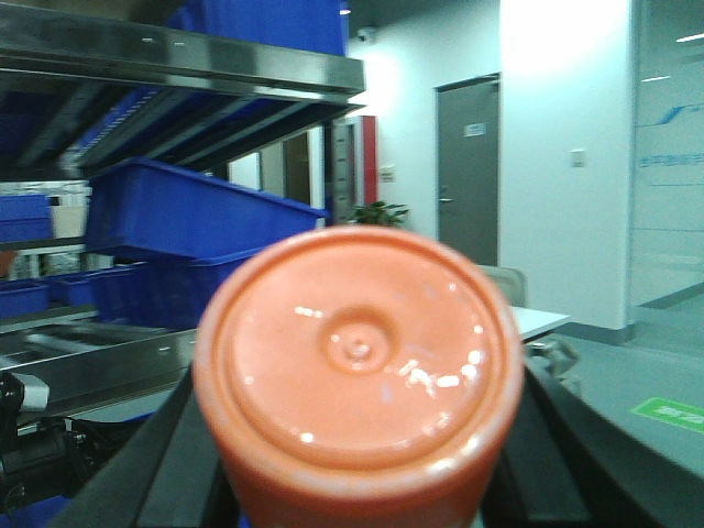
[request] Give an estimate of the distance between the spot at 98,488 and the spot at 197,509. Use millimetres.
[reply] approximately 14 mm
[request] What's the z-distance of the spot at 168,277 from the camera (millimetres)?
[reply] approximately 1175 mm
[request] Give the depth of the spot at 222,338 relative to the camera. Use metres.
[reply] approximately 0.09 m
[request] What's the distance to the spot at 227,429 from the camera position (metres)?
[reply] approximately 0.08 m
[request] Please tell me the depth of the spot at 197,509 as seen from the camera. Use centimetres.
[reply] approximately 7 cm
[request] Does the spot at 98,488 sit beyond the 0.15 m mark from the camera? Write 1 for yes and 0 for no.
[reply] 0
